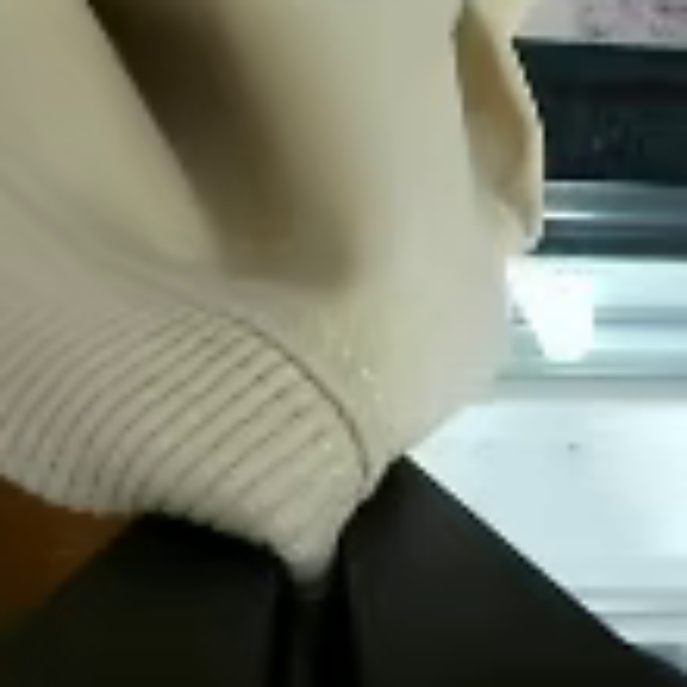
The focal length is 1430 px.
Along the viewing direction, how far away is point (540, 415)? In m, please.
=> 0.443
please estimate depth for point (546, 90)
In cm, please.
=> 39.0
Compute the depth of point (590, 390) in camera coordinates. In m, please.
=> 0.440
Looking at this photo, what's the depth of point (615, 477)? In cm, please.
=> 45.8
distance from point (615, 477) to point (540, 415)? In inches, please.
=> 1.4
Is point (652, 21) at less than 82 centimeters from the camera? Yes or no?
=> yes
